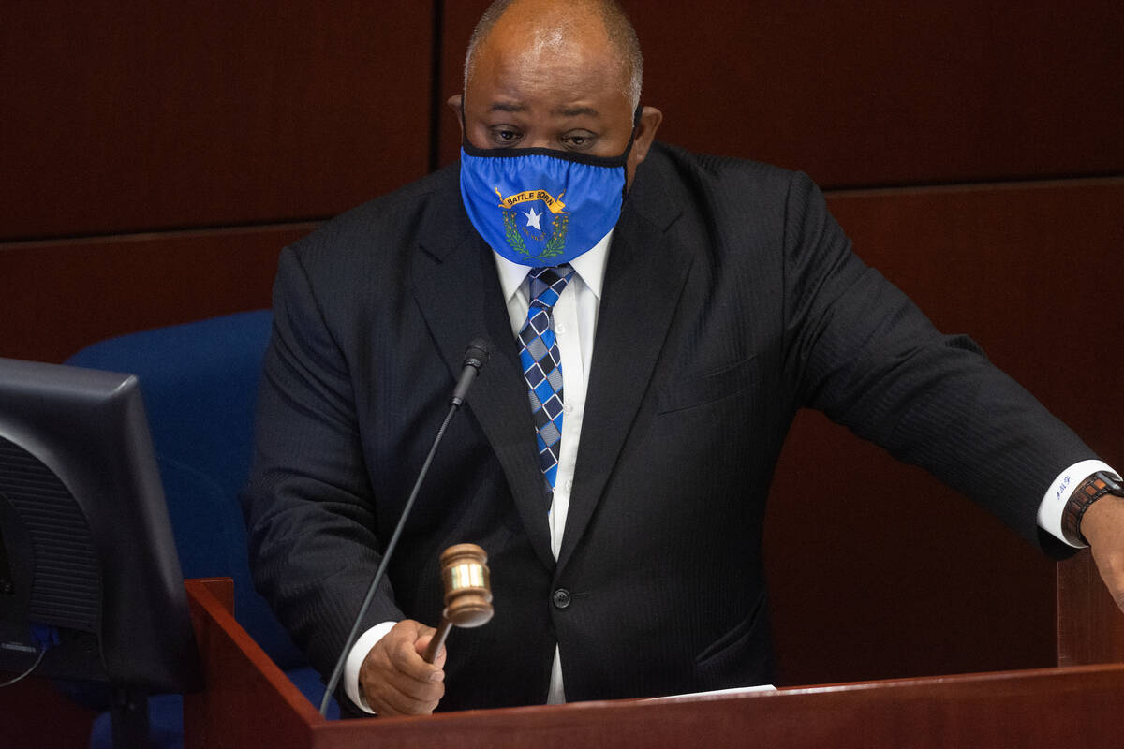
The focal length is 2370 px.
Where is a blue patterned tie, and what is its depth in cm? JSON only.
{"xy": [544, 365], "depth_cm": 230.2}
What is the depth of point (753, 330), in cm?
233.9
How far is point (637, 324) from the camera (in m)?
2.316
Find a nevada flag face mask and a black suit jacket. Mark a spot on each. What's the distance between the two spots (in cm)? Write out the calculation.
Nevada flag face mask: pixel (541, 200), depth ≈ 221.8 cm
Black suit jacket: pixel (650, 428), depth ≈ 229.8 cm
Difference in the image plane ≈ 23.9 cm
Depth difference = 229.8 − 221.8 = 8.0 cm
Straight-line distance = √(difference in the image plane² + depth difference²) = √(23.9² + 8.0²) = 25.2 cm
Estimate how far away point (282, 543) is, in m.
2.205
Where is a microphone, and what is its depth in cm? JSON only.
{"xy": [455, 402], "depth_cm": 195.0}
